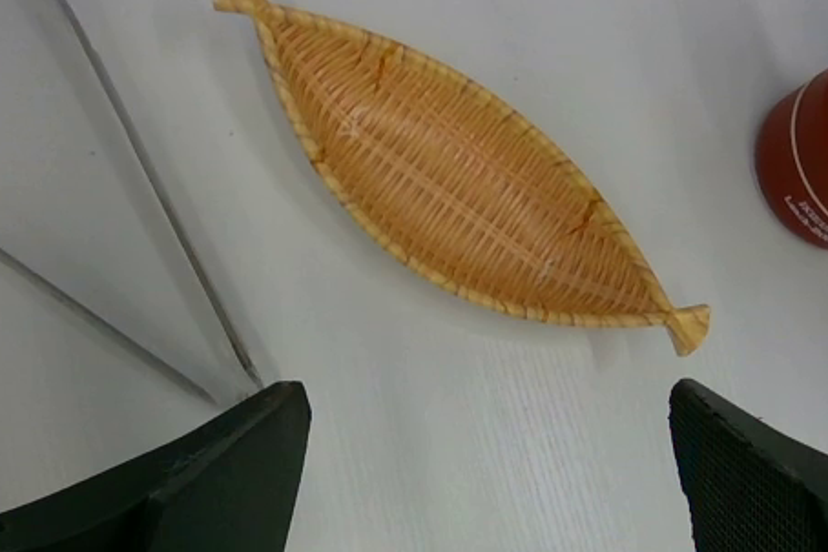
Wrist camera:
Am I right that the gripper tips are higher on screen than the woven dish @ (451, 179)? No.
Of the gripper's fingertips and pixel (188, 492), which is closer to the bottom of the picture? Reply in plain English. Pixel (188, 492) is closer to the bottom edge than the gripper's fingertips.
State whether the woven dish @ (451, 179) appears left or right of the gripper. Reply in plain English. To line up with the woven dish @ (451, 179), the gripper must shift left.
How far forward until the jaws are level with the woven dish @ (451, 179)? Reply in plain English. For the fingertips to be even with the woven dish @ (451, 179), the arm must advance 22.2 centimeters.
